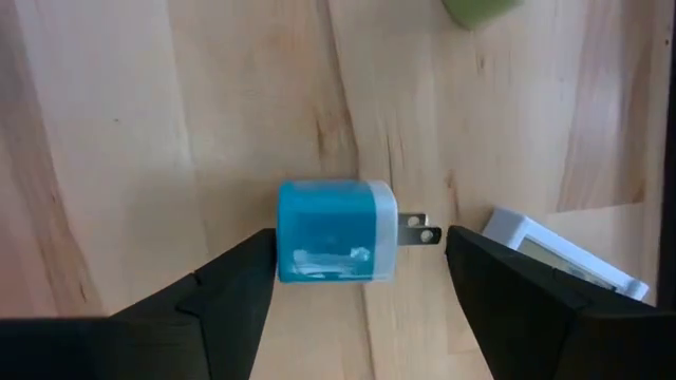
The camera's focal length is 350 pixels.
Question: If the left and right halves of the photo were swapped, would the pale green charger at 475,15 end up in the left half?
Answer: Yes.

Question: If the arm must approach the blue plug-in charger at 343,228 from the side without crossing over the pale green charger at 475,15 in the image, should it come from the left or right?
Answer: Left.

